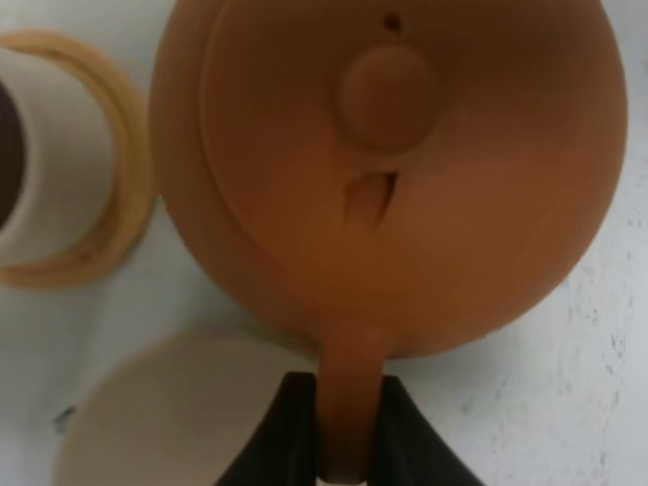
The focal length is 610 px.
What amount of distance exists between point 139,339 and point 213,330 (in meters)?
0.026

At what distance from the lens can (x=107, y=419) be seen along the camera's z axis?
19.7 centimetres

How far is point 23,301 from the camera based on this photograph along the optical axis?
0.205 m

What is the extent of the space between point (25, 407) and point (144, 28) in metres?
0.131

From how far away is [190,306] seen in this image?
0.189m

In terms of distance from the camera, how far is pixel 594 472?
0.540 feet

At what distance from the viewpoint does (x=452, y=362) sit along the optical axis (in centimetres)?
17.1

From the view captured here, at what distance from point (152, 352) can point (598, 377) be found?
0.420ft

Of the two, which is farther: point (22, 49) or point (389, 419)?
point (22, 49)

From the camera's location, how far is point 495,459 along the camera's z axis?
0.171 m

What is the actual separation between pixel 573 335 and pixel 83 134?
0.471ft

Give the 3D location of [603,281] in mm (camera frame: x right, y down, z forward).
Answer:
(72, 11, 159)

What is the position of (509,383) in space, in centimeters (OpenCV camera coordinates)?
(5.1, 3.9, 16.8)

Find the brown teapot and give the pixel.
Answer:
(396, 171)

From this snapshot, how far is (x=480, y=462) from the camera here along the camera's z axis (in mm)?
172

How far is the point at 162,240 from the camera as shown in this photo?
19.0 cm

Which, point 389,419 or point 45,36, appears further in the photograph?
point 45,36
